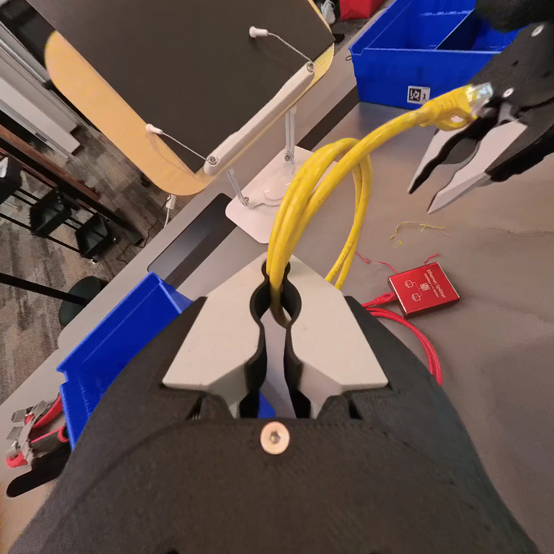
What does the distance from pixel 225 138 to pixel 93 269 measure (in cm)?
203.8

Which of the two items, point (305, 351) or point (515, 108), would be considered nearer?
point (305, 351)

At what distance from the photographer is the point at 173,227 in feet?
1.88

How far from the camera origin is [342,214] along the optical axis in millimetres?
419

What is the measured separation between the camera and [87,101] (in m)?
0.29

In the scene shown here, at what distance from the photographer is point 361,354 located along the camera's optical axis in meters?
0.07

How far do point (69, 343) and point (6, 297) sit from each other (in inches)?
100.01

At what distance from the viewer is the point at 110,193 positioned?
224.7 cm

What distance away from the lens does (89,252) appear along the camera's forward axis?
1.75 meters

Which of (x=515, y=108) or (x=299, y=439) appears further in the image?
(x=515, y=108)

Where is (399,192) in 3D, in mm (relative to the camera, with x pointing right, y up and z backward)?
(209, 144, -397)

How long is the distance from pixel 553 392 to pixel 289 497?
358 mm

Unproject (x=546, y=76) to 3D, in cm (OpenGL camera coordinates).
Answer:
(21.6, 16.0, -18.6)

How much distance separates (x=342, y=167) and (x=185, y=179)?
294mm

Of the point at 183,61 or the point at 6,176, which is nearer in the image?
the point at 183,61

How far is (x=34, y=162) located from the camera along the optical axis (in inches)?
52.84

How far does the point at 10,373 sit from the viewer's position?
1.65 metres

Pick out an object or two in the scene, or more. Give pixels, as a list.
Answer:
- coiled yellow ethernet cord (317,192)
- looped red ethernet cord (425,342)
